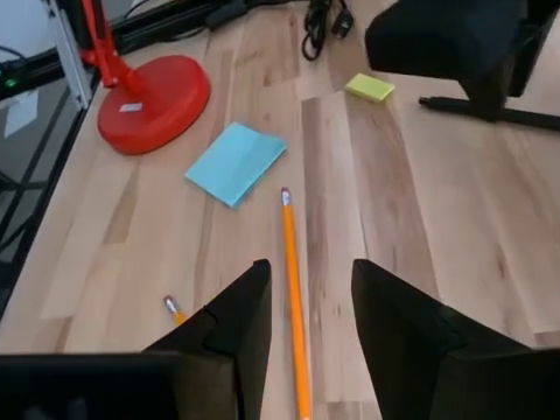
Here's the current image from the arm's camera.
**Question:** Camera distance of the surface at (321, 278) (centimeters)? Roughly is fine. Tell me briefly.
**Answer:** Maybe 28 centimetres.

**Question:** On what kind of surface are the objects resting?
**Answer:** The objects are resting on a light wooden tabletop.

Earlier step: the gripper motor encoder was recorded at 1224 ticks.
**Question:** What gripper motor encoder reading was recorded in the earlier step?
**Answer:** The recorded gripper motor encoder reading was 1224 ticks.

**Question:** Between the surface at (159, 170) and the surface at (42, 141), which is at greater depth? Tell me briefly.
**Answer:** The surface at (42, 141) is more distant.

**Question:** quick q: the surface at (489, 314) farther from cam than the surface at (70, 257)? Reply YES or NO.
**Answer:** NO

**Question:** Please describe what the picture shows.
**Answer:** The picture shows a black gripper above a wooden table holding orange pencils, a blue square pad, a small yellow pad, the red round base of an object and some black items.

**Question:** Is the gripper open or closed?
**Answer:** The gripper is open.

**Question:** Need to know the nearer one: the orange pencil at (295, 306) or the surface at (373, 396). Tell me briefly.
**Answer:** The closer one is the surface at (373, 396).

